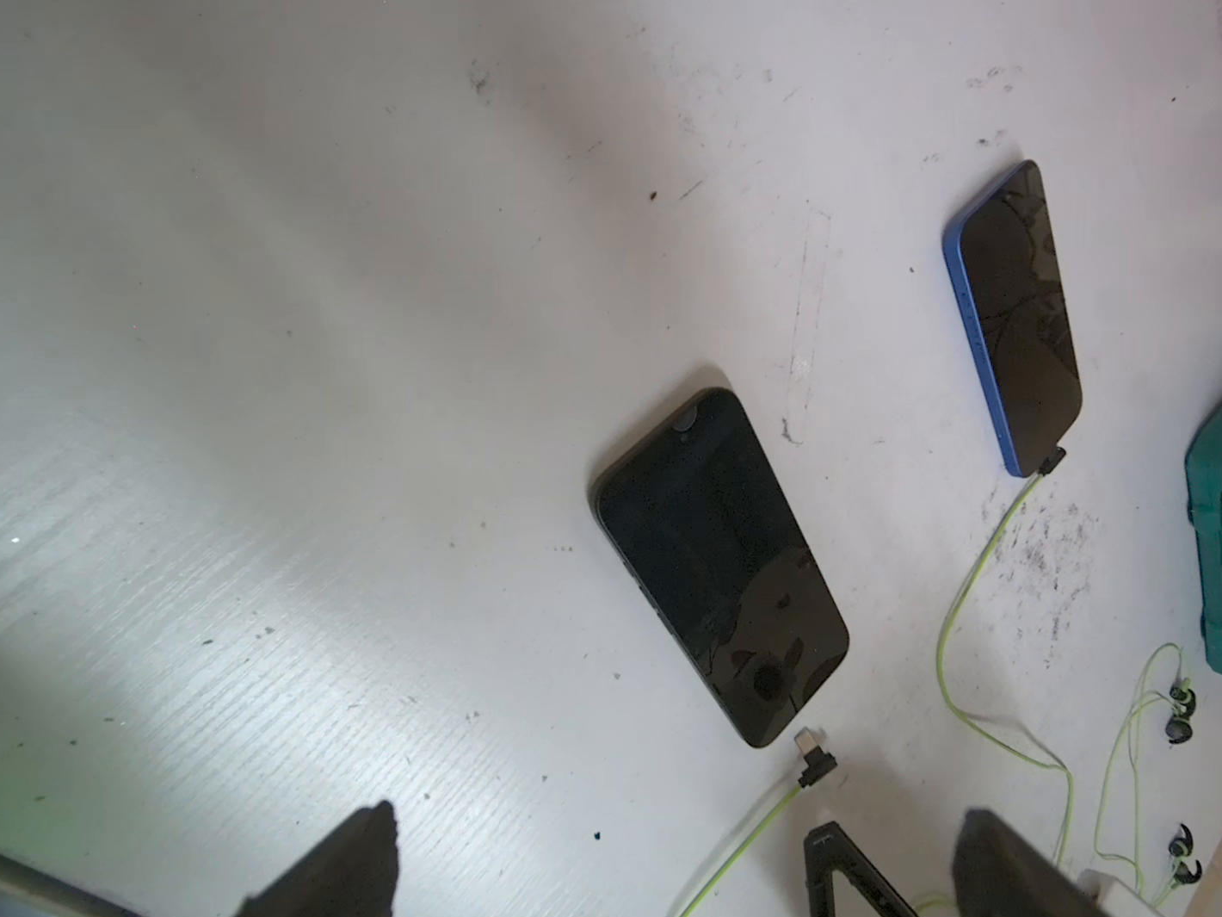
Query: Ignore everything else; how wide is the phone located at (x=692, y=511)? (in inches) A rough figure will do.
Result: About 3 inches, judging by the image.
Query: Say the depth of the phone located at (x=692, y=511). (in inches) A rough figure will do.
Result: 9 inches or so.
